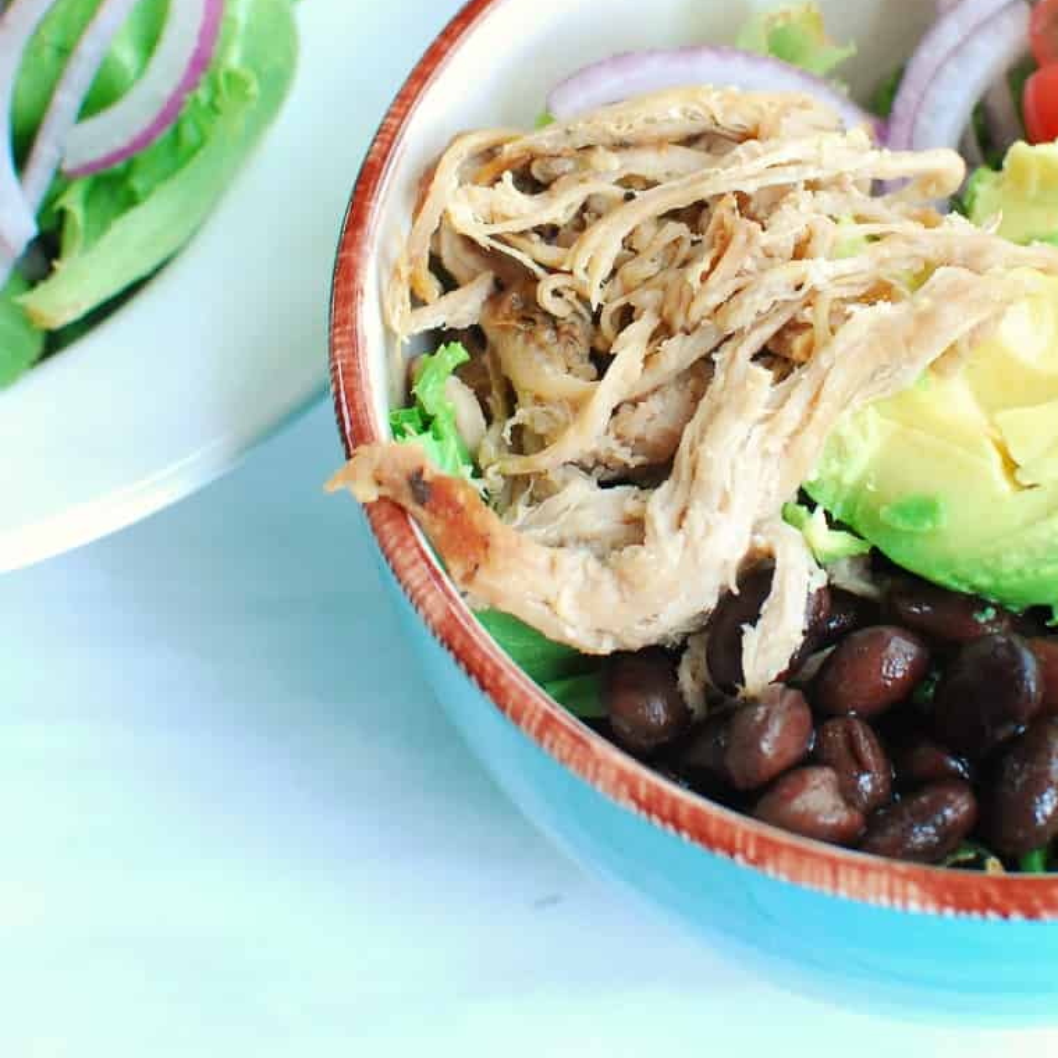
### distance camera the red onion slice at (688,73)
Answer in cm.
35.9

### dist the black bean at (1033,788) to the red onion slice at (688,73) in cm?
9.5

